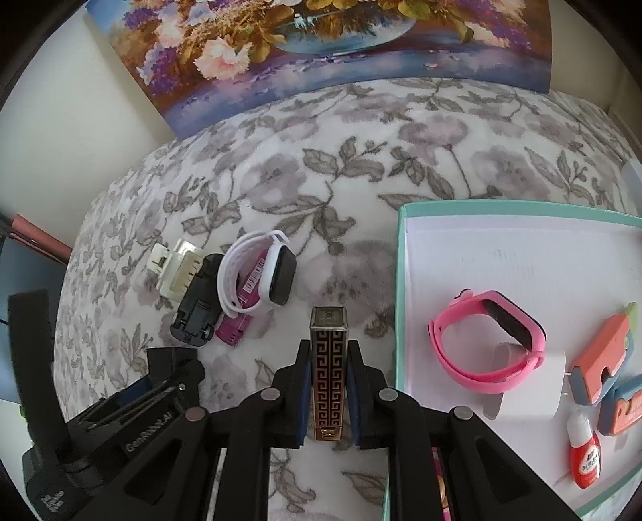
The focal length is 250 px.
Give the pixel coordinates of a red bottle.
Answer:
[584,451]

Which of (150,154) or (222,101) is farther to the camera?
(150,154)

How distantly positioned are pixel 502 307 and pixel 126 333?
35.3cm

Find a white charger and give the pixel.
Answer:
[530,391]

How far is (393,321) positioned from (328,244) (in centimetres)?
7.0

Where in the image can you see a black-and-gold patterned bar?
[328, 361]

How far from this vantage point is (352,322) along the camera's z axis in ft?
0.506

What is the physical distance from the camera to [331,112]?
0.223 meters

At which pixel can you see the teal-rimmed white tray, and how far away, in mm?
[518, 257], 129 mm

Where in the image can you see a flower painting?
(321, 52)

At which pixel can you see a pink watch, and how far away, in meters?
[488,345], 0.122 meters

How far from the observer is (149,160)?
1.163ft

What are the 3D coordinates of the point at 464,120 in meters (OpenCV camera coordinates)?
(0.136, -0.158, 0.175)

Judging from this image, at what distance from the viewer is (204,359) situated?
0.178 meters

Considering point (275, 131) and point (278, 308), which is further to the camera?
point (275, 131)

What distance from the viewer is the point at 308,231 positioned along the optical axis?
7.20 inches

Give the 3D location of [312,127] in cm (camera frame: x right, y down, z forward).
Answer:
(-1.3, -16.3, 22.2)

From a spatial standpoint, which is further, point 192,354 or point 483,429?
point 192,354

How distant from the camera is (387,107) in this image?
0.670 ft

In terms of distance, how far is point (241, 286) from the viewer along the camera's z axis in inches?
6.94

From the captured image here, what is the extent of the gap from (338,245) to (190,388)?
152 millimetres

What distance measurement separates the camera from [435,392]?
0.408 ft

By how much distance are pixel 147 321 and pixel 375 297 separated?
23.4cm
